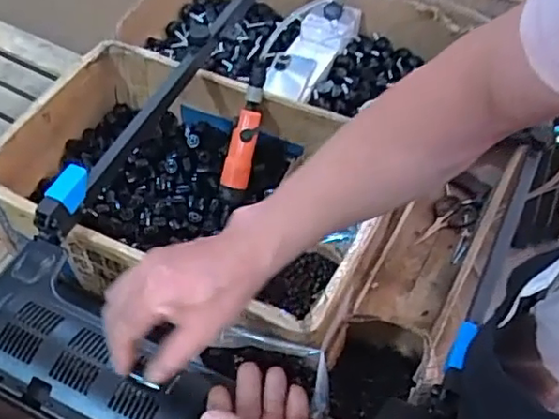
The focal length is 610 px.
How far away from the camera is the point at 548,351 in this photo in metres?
0.390

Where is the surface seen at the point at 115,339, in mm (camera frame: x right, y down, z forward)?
(-137, 109, 495)

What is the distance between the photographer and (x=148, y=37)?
118.6cm

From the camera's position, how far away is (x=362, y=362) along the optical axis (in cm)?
85.7

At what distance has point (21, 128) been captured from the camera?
855 mm

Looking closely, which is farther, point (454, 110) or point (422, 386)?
point (422, 386)

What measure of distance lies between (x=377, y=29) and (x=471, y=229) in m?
0.399

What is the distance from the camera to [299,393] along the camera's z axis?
20.03 inches

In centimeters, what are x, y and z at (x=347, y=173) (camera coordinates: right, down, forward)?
(5.4, -2.8, 50.7)

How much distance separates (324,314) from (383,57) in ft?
1.983

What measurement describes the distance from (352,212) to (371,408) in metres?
0.383

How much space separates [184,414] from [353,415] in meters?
0.309

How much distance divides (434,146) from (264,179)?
0.481 meters

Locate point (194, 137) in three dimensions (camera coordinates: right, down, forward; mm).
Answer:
(-138, -116, 996)

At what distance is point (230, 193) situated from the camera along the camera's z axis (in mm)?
913

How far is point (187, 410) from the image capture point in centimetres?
55.9

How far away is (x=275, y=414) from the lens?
505 mm

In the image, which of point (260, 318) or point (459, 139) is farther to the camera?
point (260, 318)

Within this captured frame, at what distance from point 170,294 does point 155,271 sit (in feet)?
0.072

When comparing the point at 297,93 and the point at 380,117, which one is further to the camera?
the point at 297,93

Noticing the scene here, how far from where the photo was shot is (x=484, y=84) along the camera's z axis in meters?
0.483

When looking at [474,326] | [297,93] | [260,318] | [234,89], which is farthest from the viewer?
[297,93]

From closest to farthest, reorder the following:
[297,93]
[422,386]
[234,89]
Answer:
[422,386]
[234,89]
[297,93]
